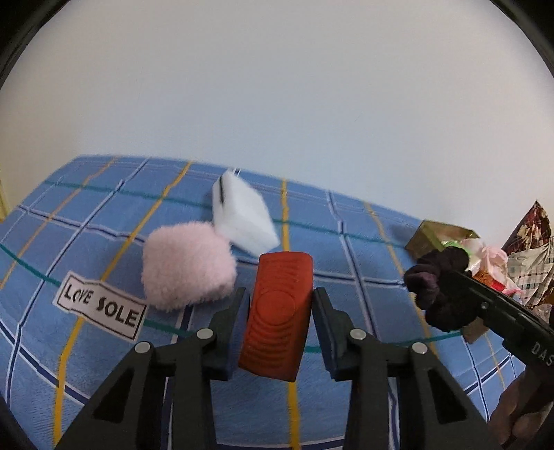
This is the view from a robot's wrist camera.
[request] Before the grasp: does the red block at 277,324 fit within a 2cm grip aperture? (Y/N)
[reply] N
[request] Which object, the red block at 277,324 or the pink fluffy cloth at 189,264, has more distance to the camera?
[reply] the pink fluffy cloth
